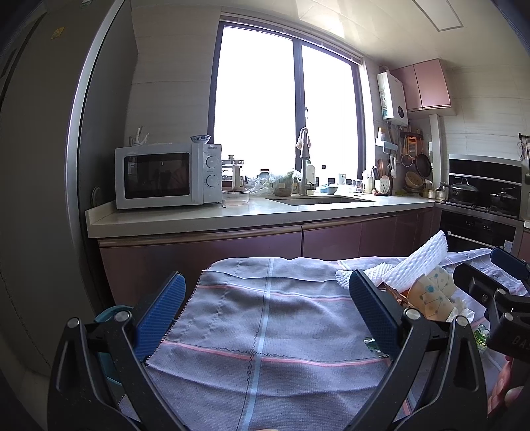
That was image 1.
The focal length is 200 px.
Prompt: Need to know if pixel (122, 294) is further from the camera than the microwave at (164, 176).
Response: No

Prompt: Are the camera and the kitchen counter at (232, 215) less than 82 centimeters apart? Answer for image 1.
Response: Yes

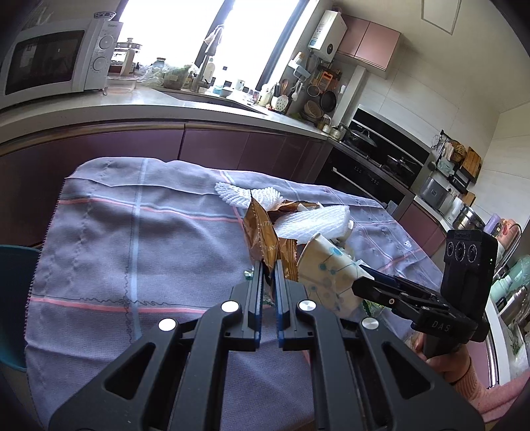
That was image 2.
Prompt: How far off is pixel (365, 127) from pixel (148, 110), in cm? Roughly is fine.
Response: Measured in 3D, the distance from pixel (148, 110) to pixel (365, 127) is 196 centimeters.

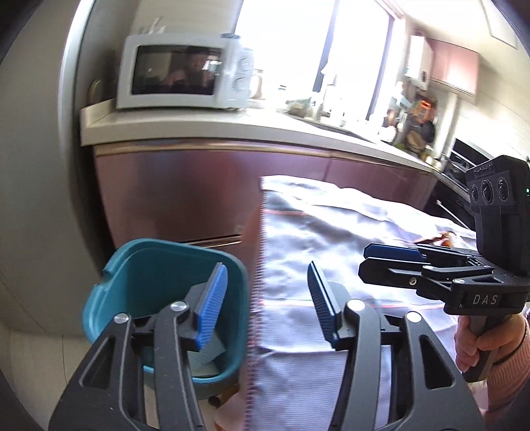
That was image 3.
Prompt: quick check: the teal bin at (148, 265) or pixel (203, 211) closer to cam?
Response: Between the teal bin at (148, 265) and pixel (203, 211), the one closer to the camera is the teal bin at (148, 265).

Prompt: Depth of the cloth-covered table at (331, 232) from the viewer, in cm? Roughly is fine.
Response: The distance between the lens and the cloth-covered table at (331, 232) is 28 centimeters.

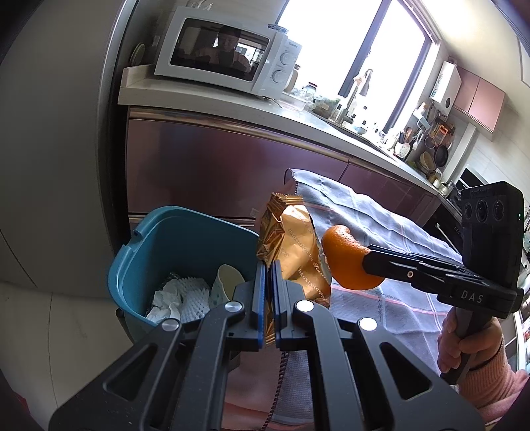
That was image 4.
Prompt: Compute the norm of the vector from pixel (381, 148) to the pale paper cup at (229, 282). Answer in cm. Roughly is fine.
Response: Measured in 3D, the distance from pixel (381, 148) to the pale paper cup at (229, 282) is 145 centimeters.

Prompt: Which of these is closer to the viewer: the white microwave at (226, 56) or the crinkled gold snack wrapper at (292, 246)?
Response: Measured from the camera, the closer of the white microwave at (226, 56) and the crinkled gold snack wrapper at (292, 246) is the crinkled gold snack wrapper.

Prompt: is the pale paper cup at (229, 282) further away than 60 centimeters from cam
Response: No

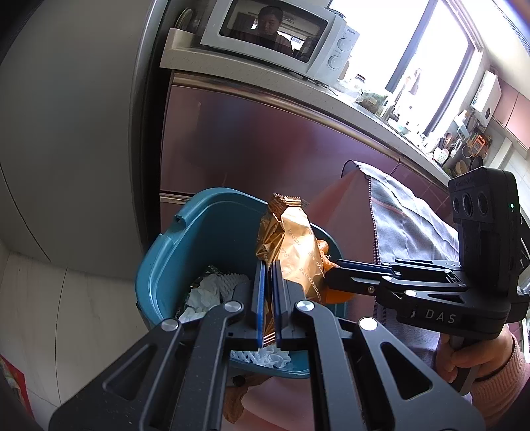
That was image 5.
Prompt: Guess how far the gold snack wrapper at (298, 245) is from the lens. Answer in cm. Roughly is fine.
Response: Relative to the camera, the gold snack wrapper at (298, 245) sits at a depth of 13 centimeters.

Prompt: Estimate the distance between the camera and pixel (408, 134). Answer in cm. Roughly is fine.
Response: Pixel (408, 134) lies at roughly 109 centimeters from the camera.

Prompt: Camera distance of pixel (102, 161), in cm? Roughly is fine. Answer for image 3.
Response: The distance from the camera to pixel (102, 161) comes out to 34 centimeters.

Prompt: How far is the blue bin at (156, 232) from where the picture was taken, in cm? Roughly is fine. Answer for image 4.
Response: The distance from the camera to the blue bin at (156, 232) is 26 centimeters.

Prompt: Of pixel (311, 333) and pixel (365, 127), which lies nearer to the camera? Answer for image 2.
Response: Comparing pixel (311, 333) with pixel (365, 127), the nearer to the camera is pixel (311, 333).

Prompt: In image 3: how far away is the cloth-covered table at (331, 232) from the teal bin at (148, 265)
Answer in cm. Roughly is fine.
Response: The estimated distance from the cloth-covered table at (331, 232) to the teal bin at (148, 265) is 27 centimeters.

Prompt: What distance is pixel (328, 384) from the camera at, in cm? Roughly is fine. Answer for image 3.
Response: The z-distance from the camera to pixel (328, 384) is 11 centimeters.

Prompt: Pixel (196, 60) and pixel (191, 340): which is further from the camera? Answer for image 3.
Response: Of pixel (196, 60) and pixel (191, 340), the more distant from the viewpoint is pixel (196, 60).

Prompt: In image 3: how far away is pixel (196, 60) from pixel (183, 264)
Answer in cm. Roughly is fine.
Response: A string stretched from pixel (183, 264) to pixel (196, 60) would measure 57 centimeters.

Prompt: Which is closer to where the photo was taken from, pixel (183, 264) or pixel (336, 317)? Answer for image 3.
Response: Of pixel (183, 264) and pixel (336, 317), the camera is closer to pixel (336, 317).

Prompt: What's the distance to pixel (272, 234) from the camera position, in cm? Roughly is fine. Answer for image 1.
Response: Seen from the camera, pixel (272, 234) lies at a depth of 69 centimeters.

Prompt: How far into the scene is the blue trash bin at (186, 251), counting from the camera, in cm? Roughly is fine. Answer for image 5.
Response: The z-distance from the camera to the blue trash bin at (186, 251) is 21 centimeters.

